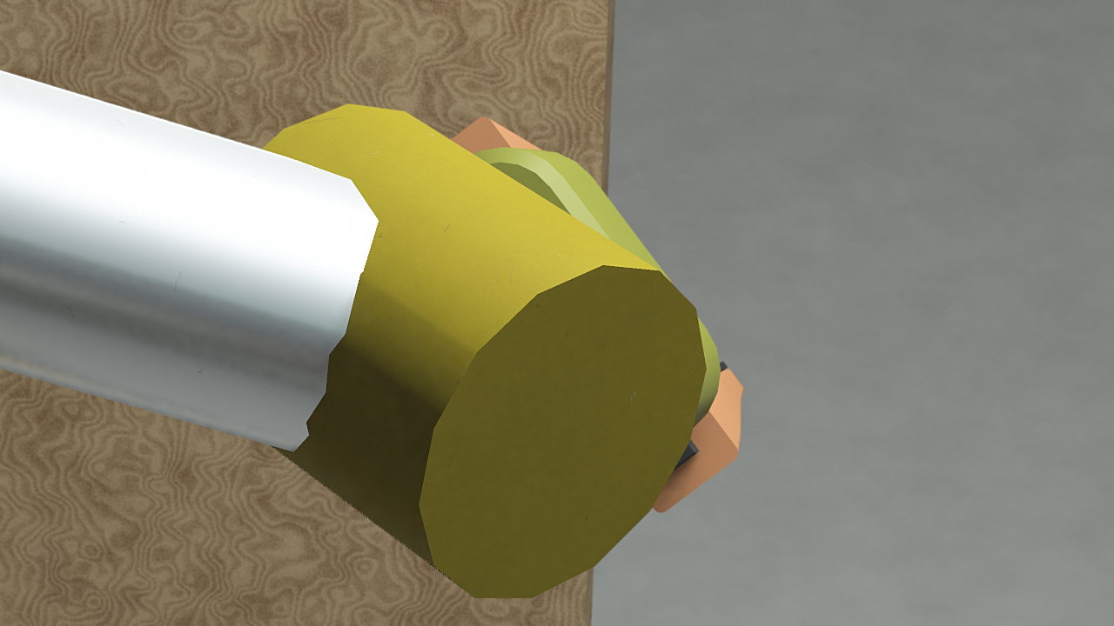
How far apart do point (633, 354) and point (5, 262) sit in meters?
0.116

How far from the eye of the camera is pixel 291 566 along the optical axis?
2257 millimetres

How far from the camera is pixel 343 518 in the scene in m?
2.235

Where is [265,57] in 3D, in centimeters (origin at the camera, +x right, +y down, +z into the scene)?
(-16.3, -14.3, 206.8)

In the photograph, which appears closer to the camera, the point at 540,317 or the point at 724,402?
the point at 540,317

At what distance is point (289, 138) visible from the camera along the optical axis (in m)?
0.704

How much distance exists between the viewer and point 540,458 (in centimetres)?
67.9

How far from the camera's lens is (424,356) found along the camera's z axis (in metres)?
0.661

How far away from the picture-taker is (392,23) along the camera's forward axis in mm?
2050

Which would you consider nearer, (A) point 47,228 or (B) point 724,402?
(A) point 47,228

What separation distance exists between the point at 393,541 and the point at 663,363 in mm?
1560

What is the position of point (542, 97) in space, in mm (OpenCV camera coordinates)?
(-8, -120, 2068)

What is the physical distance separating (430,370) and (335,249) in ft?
0.107

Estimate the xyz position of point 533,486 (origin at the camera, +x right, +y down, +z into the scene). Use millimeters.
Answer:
(-4, 32, 681)

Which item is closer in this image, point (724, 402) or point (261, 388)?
point (261, 388)

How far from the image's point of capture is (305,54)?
2065 mm

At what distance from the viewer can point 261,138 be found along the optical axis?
2.096 metres

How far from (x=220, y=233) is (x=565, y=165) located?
7.61 inches

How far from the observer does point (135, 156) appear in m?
0.671

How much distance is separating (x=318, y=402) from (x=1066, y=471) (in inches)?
83.96

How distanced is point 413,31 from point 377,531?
13.55 inches
